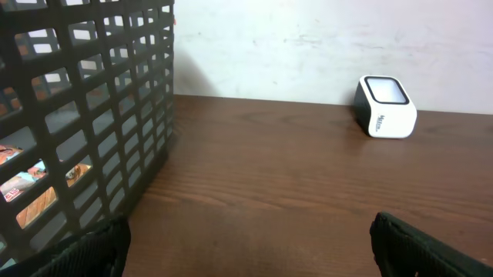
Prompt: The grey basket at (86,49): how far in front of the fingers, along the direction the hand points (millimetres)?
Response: roughly 103 mm

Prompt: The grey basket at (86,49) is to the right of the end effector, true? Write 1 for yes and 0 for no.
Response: 0

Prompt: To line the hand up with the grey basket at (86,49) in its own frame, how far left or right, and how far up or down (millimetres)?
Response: left: 107 mm, up: 53 mm

